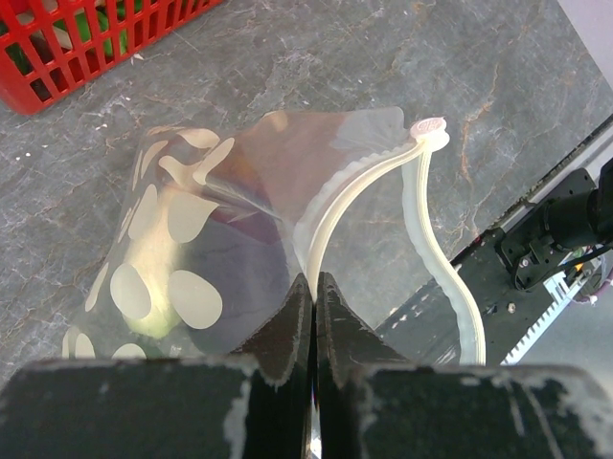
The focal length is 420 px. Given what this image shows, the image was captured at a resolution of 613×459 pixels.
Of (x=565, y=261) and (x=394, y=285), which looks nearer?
(x=394, y=285)

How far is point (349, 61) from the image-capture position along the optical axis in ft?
1.472

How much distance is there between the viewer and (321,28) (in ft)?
1.458

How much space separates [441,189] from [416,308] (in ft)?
0.450

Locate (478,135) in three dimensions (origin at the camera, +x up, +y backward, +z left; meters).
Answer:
(0.114, -0.493, -0.208)

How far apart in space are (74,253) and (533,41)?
24.38 inches

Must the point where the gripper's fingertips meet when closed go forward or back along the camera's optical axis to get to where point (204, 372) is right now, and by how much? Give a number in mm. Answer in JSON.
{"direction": "back", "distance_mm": 116}

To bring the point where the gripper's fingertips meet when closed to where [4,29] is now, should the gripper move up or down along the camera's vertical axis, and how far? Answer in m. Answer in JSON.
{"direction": "up", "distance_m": 0.133}

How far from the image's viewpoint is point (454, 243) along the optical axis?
1.481 feet

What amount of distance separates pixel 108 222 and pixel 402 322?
0.284 m

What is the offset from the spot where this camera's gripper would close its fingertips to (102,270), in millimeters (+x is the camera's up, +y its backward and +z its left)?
(-13, -177, 161)

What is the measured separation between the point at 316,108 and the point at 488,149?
0.225m

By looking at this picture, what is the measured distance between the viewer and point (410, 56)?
47.9 cm

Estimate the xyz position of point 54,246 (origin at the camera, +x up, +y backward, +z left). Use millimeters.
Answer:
(-13, -323, 194)

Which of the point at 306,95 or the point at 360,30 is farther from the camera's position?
the point at 360,30

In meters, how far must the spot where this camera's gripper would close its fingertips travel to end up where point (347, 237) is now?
0.262

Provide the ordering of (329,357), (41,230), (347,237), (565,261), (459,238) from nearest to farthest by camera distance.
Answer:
(329,357), (41,230), (347,237), (459,238), (565,261)

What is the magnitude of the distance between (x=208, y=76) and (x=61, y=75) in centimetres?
12.4

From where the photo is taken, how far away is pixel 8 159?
1.061ft

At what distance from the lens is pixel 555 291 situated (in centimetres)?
48.6

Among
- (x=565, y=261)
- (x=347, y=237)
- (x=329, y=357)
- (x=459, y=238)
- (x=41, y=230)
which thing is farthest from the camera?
(x=565, y=261)

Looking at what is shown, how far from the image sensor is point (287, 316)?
0.339 ft

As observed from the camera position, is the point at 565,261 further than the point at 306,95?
Yes

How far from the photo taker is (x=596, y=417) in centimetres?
3.0

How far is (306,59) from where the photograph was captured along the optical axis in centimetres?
43.0

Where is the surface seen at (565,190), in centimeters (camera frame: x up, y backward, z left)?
(5.0, -51.7, -33.3)

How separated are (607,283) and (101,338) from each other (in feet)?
1.888
